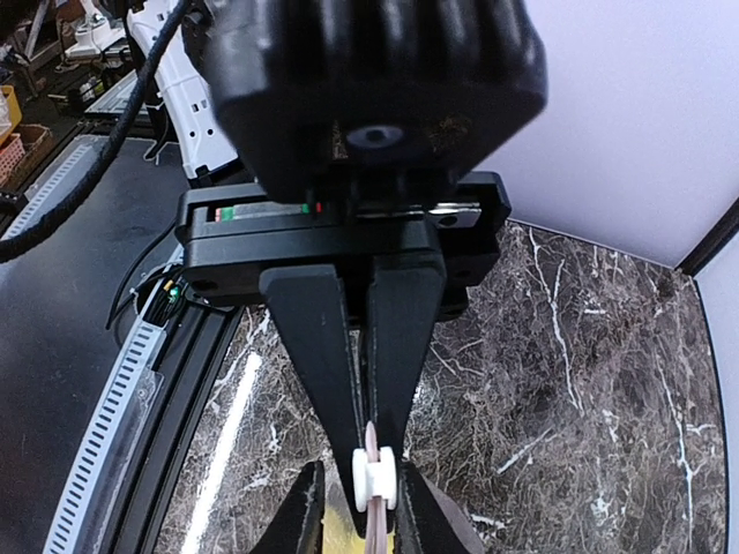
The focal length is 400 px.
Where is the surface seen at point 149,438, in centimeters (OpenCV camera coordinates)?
(-22.5, 17.2, 36.1)

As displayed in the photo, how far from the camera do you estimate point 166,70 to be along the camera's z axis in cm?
31.9

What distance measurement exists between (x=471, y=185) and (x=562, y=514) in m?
0.407

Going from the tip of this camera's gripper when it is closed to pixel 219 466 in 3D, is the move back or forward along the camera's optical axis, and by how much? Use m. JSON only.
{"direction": "forward", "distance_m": 0.260}

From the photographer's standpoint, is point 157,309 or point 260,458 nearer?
point 260,458

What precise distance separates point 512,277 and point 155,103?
630mm

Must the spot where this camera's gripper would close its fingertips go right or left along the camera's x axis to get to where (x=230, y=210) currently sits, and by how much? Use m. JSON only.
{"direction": "left", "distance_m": 0.036}

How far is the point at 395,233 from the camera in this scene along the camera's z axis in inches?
4.07

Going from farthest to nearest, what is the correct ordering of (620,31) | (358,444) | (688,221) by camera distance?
(688,221), (620,31), (358,444)

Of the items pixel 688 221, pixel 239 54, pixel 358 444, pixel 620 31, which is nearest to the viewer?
pixel 239 54

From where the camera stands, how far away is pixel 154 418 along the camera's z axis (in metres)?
0.373

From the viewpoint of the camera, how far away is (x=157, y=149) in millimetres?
616

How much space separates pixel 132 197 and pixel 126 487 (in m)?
0.431

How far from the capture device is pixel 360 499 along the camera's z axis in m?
0.089

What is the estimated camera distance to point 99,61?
2.820 feet

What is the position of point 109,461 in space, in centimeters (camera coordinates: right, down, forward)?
(-27.0, 19.8, 33.8)

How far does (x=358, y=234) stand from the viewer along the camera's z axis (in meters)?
0.103

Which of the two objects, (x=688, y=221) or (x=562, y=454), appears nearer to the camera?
(x=562, y=454)

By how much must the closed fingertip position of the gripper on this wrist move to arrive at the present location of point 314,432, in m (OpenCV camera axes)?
(-0.046, 0.107, 0.291)

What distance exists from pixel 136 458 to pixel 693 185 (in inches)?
33.55

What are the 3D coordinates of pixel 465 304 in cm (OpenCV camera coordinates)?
(4.1, 1.0, 14.9)

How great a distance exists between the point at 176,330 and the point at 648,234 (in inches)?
29.61

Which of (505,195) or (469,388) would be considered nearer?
(505,195)

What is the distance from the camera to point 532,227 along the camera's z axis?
56.8 cm

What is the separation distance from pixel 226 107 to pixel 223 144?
0.367m

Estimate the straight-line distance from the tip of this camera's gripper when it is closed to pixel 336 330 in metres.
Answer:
0.039

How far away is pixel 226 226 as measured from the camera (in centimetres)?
10.2
